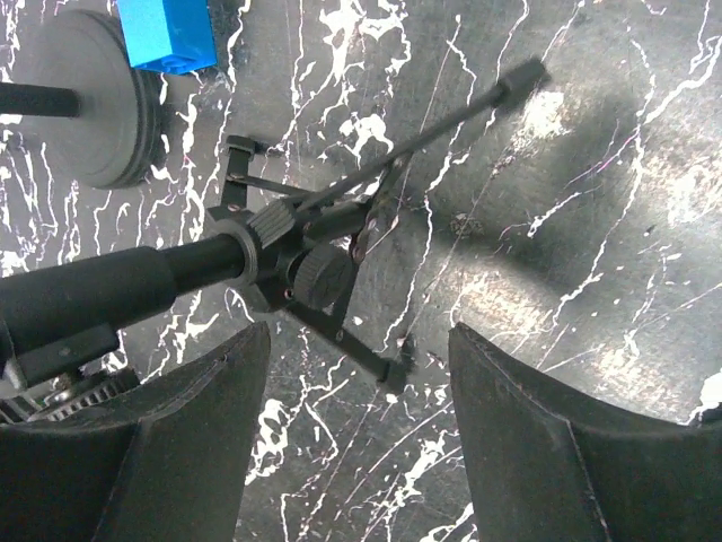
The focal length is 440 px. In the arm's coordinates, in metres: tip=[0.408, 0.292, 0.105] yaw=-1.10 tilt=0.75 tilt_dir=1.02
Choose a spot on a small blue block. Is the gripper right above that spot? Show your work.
Small blue block: pixel (169, 33)
Where the gripper would land: (433, 277)
Offset right in the picture ≈ -0.129 m
Offset up in the picture ≈ 0.119 m
Picture right, in the arm's axes = (cos(yaw), sin(yaw)) = (cos(-1.10), sin(-1.10)) = (0.454, -0.891)
Picture up, in the arm's axes = (-sin(yaw), cos(yaw)) = (0.891, 0.454)
Move = offset right · picture right + offset up · picture up = -0.129 · (0.454, -0.891) + 0.119 · (0.891, 0.454) = (0.047, 0.169) m
Goal = tip + move = (0.408, 0.292) + (0.047, 0.169) = (0.455, 0.461) m
Distance to move = √(0.047² + 0.169²) = 0.175 m
Lined up (within 0.02 m)? 0.175 ≥ 0.02, so no
